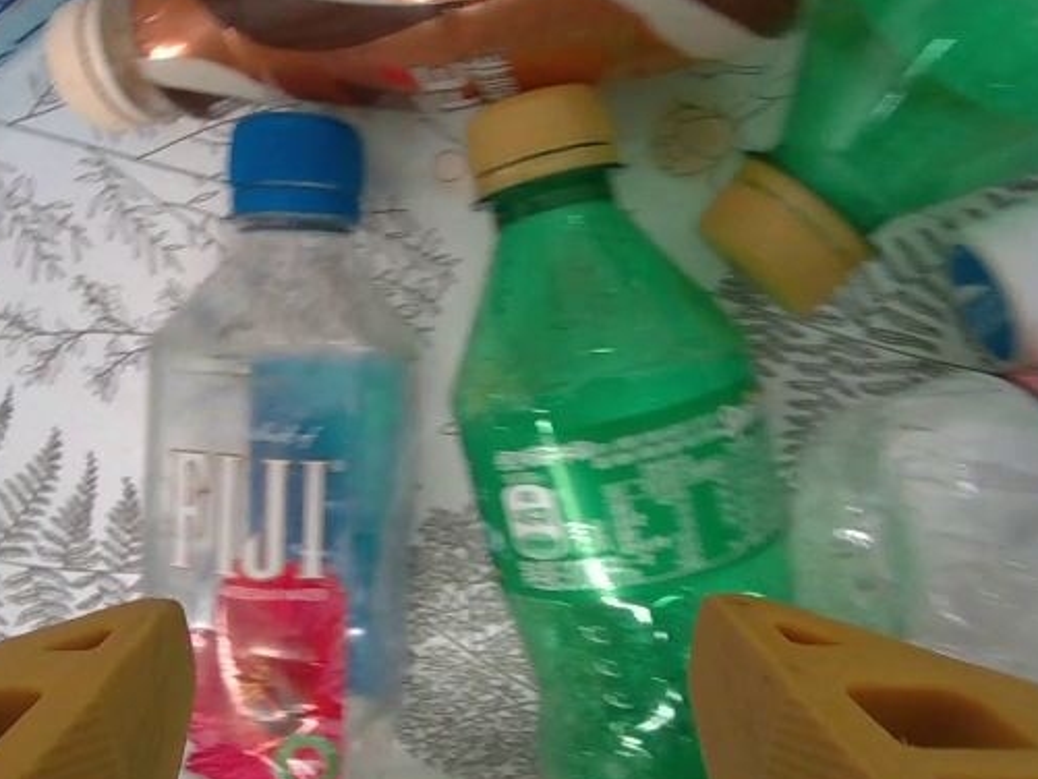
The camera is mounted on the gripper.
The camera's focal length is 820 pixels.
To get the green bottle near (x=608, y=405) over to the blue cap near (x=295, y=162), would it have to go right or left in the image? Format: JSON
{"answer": "left"}
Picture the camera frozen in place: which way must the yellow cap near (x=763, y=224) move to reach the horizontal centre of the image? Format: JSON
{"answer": "left"}
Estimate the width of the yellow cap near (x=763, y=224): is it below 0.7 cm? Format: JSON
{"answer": false}
